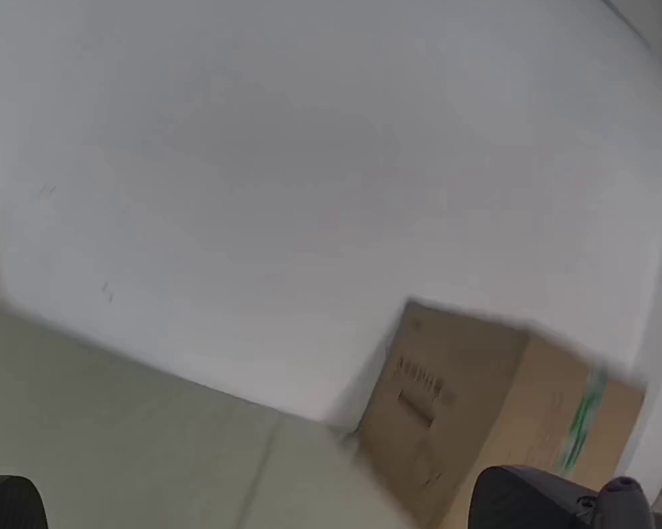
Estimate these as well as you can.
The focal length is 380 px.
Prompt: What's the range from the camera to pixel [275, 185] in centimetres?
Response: 115.0 centimeters

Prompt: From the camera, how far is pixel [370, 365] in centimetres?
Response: 123.4 centimeters

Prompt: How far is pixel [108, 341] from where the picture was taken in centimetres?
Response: 102.1 centimeters

